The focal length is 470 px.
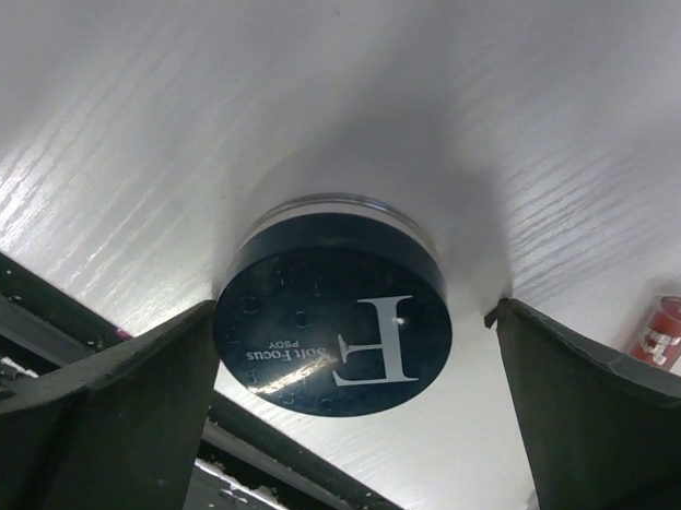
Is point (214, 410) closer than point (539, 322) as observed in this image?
No

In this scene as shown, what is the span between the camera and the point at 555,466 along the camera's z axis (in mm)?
101

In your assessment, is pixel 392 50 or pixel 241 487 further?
pixel 241 487

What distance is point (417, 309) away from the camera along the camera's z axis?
0.117 metres

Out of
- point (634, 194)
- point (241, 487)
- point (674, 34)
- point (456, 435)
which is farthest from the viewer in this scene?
point (241, 487)

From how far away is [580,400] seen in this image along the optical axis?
0.089 meters

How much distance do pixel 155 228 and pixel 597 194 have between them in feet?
0.406

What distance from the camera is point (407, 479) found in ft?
0.689

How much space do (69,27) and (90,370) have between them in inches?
2.99

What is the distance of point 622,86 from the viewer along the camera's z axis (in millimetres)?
107

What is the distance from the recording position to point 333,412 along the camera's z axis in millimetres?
144

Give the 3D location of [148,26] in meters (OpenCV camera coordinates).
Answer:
(-0.043, -0.051, 0.107)

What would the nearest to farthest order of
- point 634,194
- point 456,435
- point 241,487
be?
point 634,194, point 456,435, point 241,487

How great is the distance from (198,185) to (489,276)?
88 millimetres

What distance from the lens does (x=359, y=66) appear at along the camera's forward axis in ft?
0.357

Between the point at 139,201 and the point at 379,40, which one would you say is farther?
the point at 139,201

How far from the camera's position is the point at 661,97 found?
108mm

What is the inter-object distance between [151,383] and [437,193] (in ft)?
0.272

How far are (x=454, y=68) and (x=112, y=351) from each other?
98 mm

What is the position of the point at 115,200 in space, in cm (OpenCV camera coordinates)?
(-6.2, -1.5, 13.4)

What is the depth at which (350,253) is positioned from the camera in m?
0.110

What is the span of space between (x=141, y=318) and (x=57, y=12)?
0.301ft

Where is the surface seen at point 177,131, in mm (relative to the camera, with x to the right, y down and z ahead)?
(-41, -31, 121)
